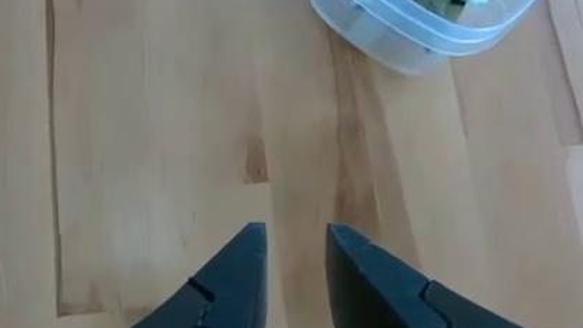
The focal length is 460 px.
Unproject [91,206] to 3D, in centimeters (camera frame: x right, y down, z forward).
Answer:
(-7.9, 1.7, 17.6)

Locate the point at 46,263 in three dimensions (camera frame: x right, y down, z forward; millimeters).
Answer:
(-94, 38, 170)

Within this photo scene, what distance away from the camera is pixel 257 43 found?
0.654 feet

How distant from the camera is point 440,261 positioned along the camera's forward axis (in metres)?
0.190

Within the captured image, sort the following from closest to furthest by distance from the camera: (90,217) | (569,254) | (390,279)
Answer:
(390,279) < (90,217) < (569,254)

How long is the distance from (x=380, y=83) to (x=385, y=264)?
0.131m

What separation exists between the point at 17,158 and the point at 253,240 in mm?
130

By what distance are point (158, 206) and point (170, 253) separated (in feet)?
0.063

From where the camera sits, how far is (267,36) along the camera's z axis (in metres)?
0.201

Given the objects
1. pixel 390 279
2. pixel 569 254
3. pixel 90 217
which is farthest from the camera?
pixel 569 254

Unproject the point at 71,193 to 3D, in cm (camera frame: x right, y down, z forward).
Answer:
(-8.7, 1.2, 17.6)

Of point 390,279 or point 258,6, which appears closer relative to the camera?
point 390,279

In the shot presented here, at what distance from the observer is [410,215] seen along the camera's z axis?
0.192 meters

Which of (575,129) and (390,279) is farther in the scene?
(575,129)

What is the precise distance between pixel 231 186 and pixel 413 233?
76 mm

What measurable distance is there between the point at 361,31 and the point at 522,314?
0.430 feet

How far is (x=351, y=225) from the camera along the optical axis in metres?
0.189

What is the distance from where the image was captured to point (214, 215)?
7.16 inches

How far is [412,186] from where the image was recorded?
195 mm

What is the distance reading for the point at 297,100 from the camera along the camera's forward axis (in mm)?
196

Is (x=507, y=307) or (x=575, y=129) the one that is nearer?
(x=507, y=307)

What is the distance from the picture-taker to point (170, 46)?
0.194m

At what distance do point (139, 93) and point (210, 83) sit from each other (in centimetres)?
3.0
